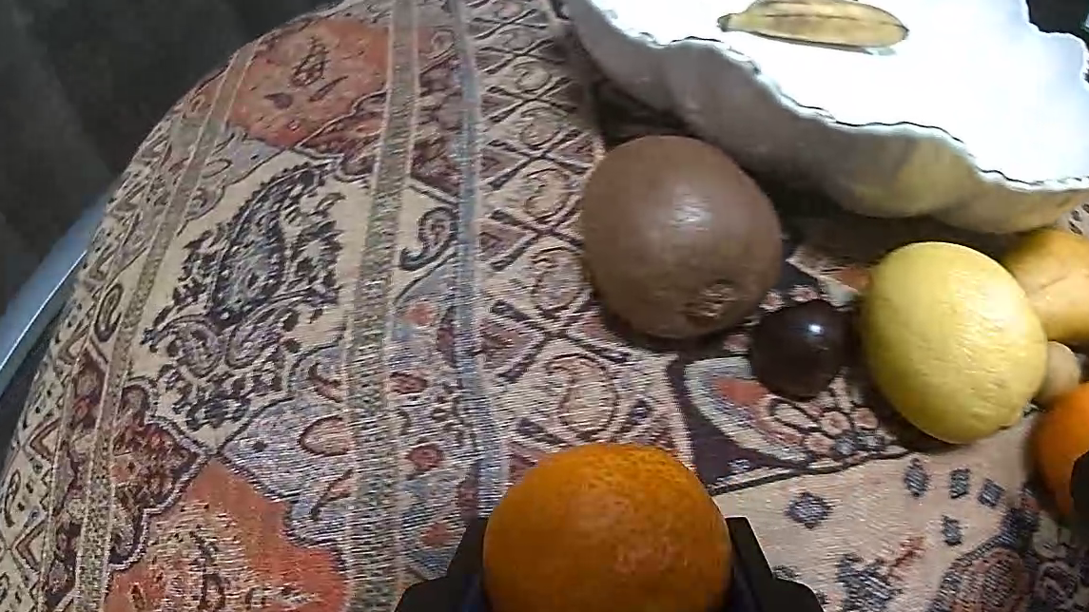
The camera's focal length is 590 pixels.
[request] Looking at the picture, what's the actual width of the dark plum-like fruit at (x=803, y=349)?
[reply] Somewhere near 28 millimetres.
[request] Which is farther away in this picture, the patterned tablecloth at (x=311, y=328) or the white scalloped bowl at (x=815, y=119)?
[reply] I think the patterned tablecloth.
